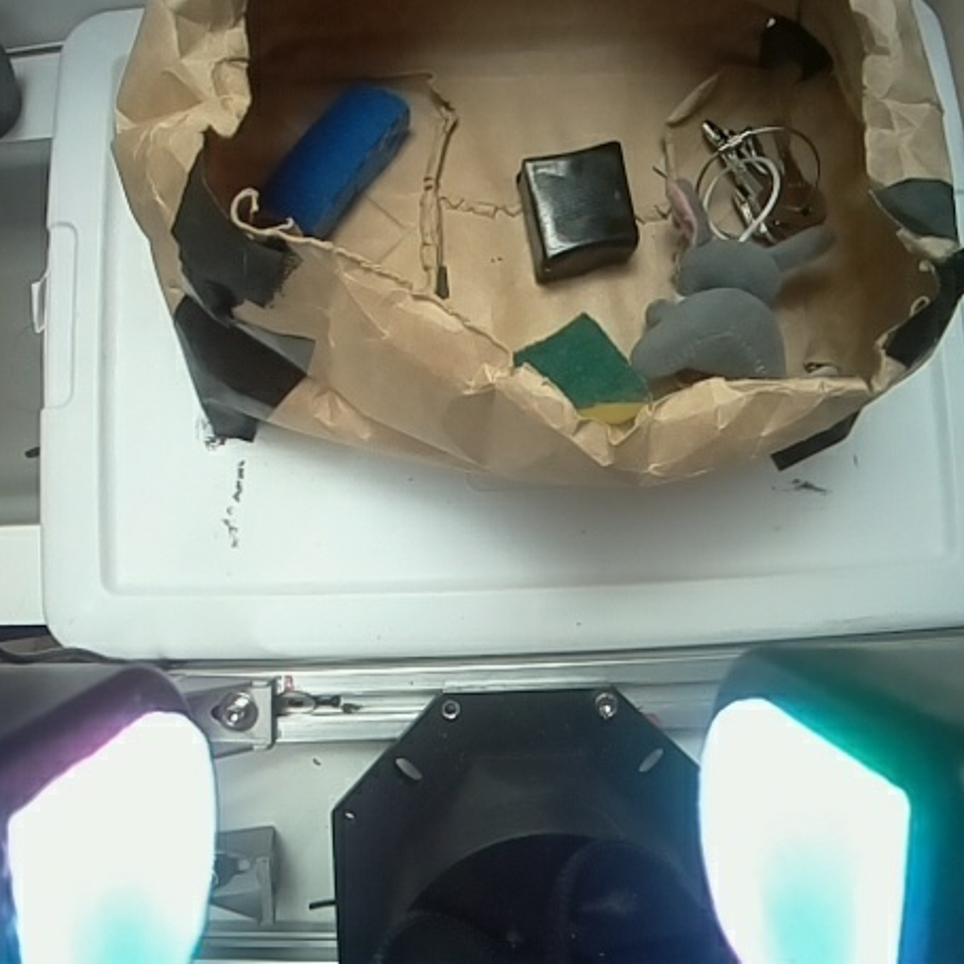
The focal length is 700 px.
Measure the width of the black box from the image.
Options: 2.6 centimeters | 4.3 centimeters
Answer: 4.3 centimeters
